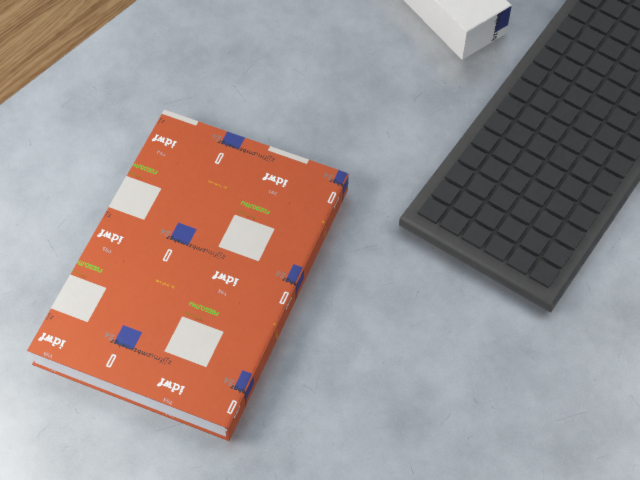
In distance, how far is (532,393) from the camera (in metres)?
1.004

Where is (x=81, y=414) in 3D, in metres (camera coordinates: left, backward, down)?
(0.164, -0.991, 0.120)

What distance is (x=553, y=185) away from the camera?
1073 mm

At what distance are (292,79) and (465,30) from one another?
0.464ft

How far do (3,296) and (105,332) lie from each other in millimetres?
92

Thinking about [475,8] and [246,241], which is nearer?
[246,241]

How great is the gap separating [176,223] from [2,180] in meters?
0.147

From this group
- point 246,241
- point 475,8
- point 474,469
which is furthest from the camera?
point 475,8

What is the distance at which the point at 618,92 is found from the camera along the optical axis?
1.118 meters

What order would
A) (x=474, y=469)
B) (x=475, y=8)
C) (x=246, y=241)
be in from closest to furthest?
1. (x=474, y=469)
2. (x=246, y=241)
3. (x=475, y=8)

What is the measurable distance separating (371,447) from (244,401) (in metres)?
0.092

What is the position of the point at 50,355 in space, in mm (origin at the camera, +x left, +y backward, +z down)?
(185, -989, 79)

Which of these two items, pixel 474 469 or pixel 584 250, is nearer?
pixel 474 469

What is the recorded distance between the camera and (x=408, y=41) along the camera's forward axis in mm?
1162

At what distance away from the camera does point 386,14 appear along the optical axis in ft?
3.859

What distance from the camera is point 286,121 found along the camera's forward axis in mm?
1120

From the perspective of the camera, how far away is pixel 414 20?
1173 millimetres

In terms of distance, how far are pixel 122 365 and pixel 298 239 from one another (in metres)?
0.157

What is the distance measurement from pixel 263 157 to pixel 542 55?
9.50 inches

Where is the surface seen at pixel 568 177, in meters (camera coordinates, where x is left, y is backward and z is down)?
(-0.186, -1.077, -0.047)

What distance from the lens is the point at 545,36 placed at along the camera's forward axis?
1149mm

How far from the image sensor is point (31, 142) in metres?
1.107
